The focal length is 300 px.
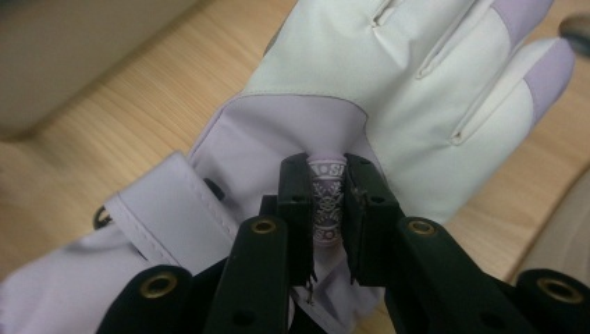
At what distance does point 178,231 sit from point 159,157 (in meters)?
0.132

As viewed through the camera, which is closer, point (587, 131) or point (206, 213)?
point (206, 213)

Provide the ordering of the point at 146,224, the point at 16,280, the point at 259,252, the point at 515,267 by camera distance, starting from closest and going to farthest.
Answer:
the point at 259,252
the point at 146,224
the point at 16,280
the point at 515,267

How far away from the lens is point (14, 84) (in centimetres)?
18.4

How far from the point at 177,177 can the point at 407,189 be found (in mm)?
100

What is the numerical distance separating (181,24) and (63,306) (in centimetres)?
21.6

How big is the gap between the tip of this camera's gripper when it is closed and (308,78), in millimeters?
40

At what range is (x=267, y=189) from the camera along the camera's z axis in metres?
0.119

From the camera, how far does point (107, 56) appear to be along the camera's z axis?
0.718 ft

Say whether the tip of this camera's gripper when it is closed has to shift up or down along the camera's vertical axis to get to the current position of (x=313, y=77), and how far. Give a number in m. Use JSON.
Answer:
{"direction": "up", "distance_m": 0.040}

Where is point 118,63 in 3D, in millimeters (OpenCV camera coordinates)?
(-135, -79, 231)

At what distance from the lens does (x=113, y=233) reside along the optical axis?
5.69 inches

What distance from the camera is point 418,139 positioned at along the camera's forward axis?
0.125 meters

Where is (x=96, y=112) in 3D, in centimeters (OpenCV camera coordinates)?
(-14.5, -4.0, 22.1)

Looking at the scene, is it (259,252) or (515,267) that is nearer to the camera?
(259,252)

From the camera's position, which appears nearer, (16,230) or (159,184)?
(159,184)

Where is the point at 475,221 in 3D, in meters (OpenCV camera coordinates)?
(0.109, 0.033, 0.182)

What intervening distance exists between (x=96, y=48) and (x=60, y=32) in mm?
24

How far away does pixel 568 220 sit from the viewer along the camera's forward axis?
0.179 metres

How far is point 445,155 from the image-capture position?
0.127 metres

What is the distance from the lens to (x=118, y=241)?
0.142 metres

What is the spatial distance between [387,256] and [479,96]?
0.078 metres

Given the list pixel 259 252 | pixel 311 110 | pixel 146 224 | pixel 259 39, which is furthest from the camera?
pixel 259 39

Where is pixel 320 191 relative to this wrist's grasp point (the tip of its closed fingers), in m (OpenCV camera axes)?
(0.000, 0.001, -0.014)

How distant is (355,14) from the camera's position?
0.372 ft

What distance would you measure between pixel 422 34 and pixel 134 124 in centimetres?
19.4

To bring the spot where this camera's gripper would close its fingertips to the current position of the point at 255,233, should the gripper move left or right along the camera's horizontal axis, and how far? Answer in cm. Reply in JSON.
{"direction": "left", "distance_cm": 1.8}
